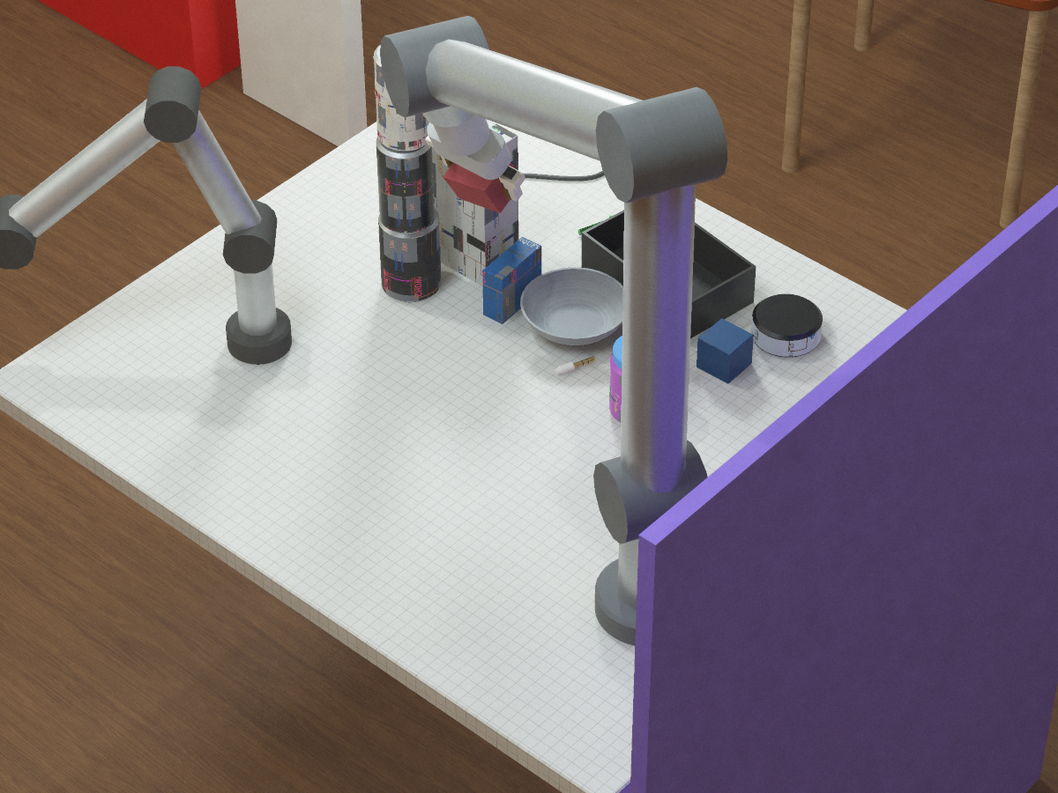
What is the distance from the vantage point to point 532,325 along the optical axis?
3.40m

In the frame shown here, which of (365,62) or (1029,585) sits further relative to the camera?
(365,62)

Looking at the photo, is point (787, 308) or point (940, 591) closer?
point (940, 591)

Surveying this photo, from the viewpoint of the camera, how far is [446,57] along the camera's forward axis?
2.97 metres

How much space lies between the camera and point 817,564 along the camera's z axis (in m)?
2.89

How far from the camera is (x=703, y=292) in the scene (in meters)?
3.50

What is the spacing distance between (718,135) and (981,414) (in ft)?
1.85

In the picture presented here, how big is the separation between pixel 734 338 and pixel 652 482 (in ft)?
1.57

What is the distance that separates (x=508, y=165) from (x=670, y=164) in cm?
56.5

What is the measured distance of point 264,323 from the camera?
3.38 metres

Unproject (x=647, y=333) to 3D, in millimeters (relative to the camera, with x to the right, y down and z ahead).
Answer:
(117, -62, 2795)

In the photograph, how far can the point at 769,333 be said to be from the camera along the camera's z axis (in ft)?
11.13

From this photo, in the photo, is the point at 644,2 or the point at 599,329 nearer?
the point at 599,329

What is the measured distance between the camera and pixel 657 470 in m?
2.92

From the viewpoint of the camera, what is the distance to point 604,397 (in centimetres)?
335.9

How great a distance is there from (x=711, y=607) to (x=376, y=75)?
86.2 cm

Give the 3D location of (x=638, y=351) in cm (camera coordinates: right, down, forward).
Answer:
(10.9, -4.5, 281.6)
